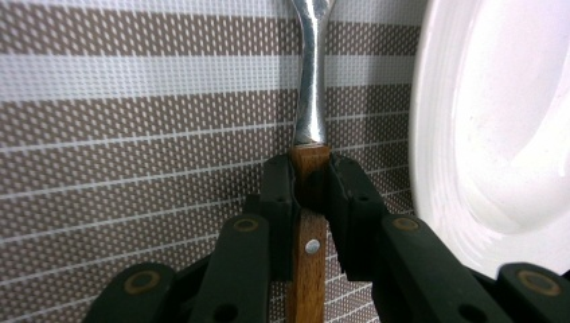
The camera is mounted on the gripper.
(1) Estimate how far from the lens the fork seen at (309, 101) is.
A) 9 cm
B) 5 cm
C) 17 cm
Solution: A) 9 cm
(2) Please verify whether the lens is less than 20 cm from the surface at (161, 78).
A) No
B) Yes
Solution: B) Yes
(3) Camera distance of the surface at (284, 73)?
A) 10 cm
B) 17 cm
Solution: A) 10 cm
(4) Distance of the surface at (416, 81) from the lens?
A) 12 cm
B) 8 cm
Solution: B) 8 cm
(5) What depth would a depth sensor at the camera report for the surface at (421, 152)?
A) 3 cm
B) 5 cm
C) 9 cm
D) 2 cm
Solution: C) 9 cm
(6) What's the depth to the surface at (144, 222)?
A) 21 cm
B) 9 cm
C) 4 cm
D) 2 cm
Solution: B) 9 cm
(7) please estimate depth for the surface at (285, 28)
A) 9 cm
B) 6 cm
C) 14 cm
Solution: A) 9 cm
